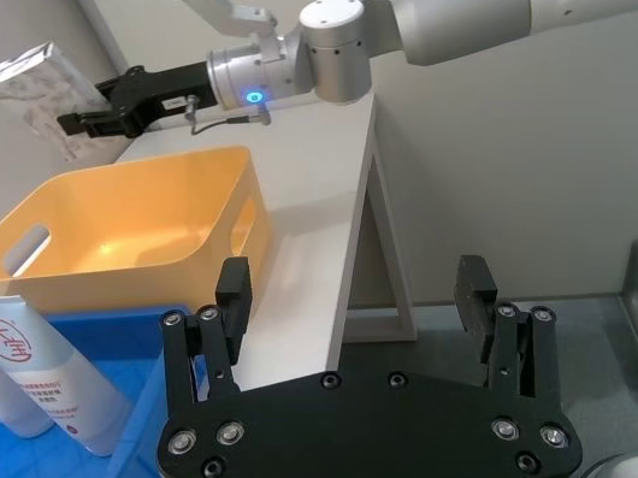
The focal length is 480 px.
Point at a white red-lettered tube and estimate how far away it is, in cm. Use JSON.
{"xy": [41, 369], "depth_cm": 36.8}
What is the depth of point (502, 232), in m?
1.052
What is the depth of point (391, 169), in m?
0.983
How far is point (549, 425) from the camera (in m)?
0.116
